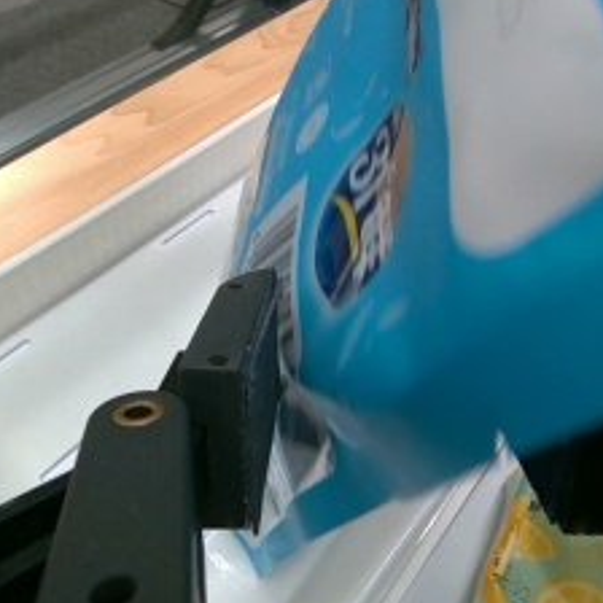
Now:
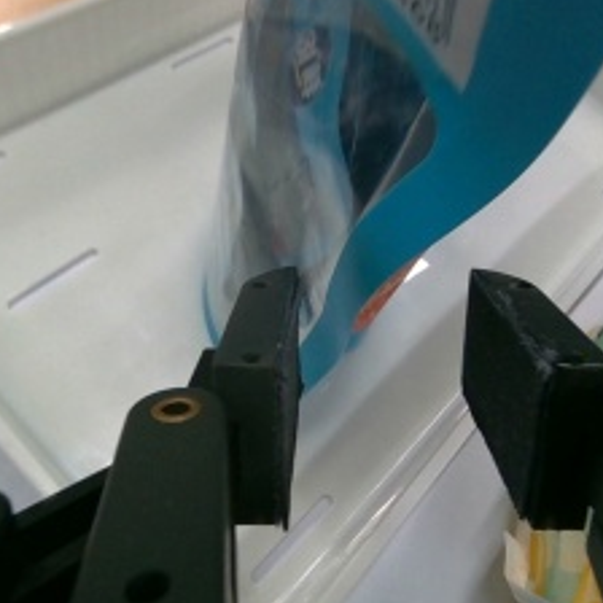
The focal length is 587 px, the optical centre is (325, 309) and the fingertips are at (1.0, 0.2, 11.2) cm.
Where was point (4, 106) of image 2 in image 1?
[27, 300]
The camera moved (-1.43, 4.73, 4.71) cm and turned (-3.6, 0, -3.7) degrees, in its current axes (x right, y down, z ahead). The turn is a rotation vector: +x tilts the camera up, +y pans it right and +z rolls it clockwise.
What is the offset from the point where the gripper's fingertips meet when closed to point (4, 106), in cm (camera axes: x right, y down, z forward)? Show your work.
Same point in image 1: (27, 300)
Lens distortion: small
Without the rotation = (27, 300) rotated by (3.6, 0, 3.7) degrees = (28, 244)
Parallax in y = 244 - 106 = 138 px
Pixels from centre = 244 - 309 = -65 px
Depth = (focal length · move down - pixels from centre · move ahead) / parallax = (587 · 4.73 - (-65) · 4.71) / 138 = (2776.51 - (-306.15)) / 138 = 3082.66 / 138 = 22.3 cm
Right of the camera ≈ -12.3 cm
Down from the camera ≈ -7.9 cm
Offset = (right, down, depth) - fingertips = (-12.3, -7.9, 22.3) - (1.0, 0.2, 11.2) = (-13.3, -8.1, 11.1) cm
If I closed now, would that point be between the fingertips? no
